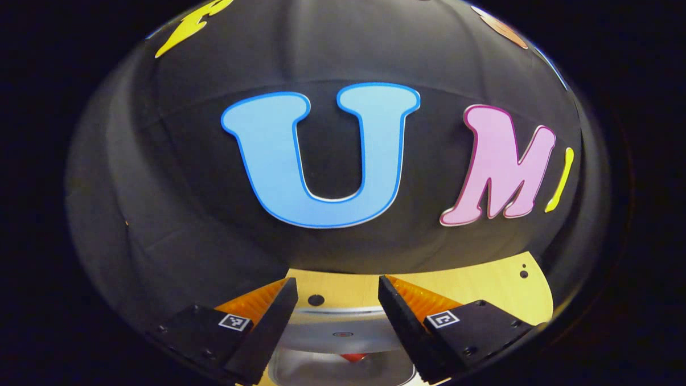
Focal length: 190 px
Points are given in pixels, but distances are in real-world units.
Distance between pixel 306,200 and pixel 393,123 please Close to 0.229m.
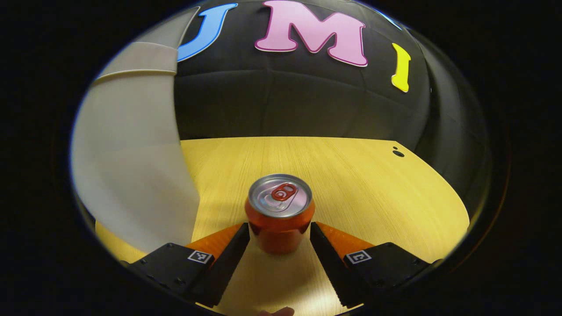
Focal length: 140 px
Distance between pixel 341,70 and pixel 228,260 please Close to 0.526m.
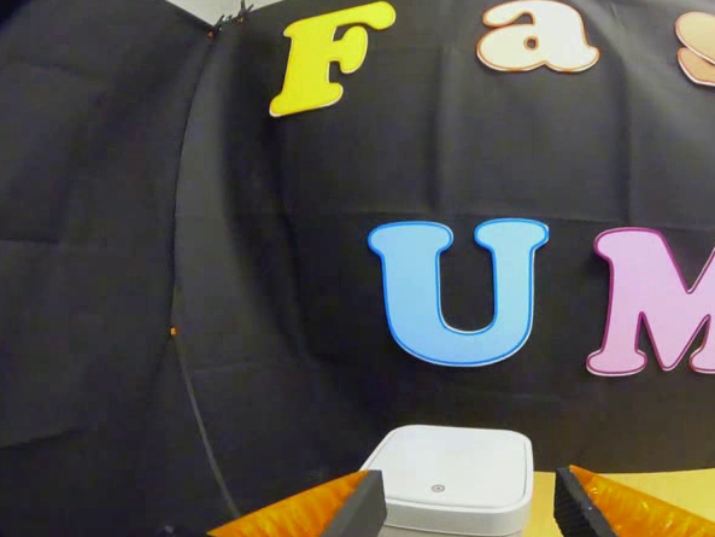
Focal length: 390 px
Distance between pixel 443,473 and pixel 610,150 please Close to 0.640m.
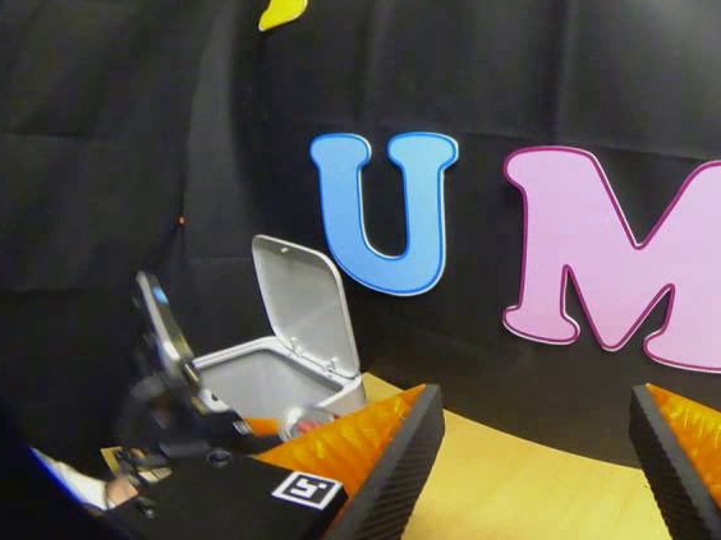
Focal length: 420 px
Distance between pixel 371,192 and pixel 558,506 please Close to 0.662m.
